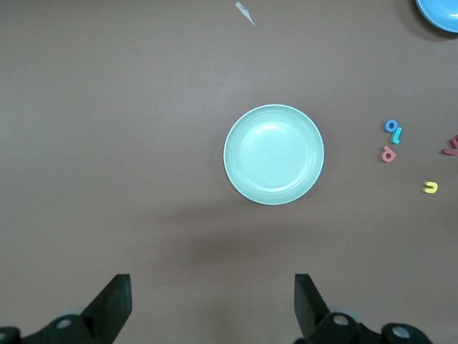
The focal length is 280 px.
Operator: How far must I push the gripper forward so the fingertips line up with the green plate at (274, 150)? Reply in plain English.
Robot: The forward offset of the green plate at (274, 150) from the gripper's fingertips along the gripper's axis is 0.40m.
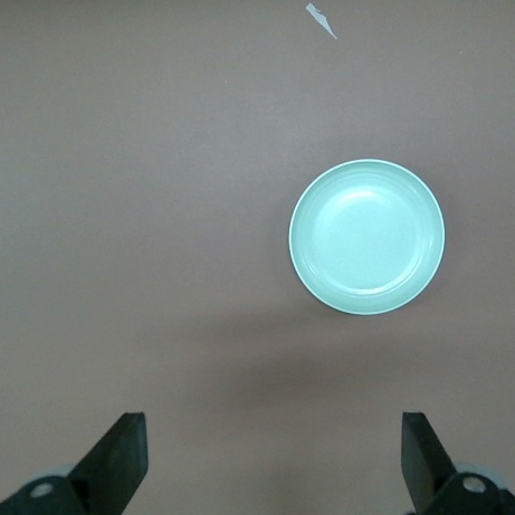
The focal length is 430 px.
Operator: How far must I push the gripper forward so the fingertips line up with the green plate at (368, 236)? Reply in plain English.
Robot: The forward offset of the green plate at (368, 236) from the gripper's fingertips along the gripper's axis is 0.41m.
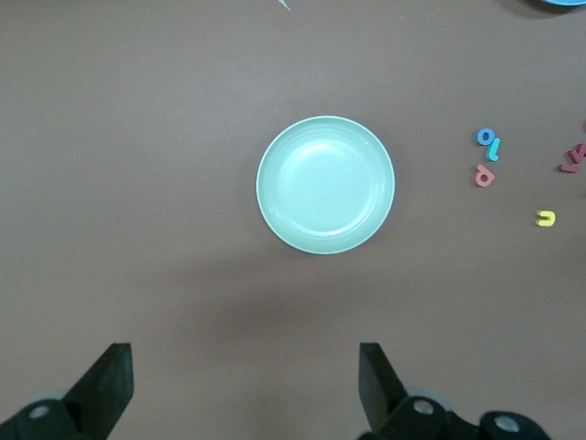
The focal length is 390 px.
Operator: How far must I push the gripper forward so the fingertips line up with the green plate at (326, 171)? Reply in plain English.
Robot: The forward offset of the green plate at (326, 171) from the gripper's fingertips along the gripper's axis is 0.41m.
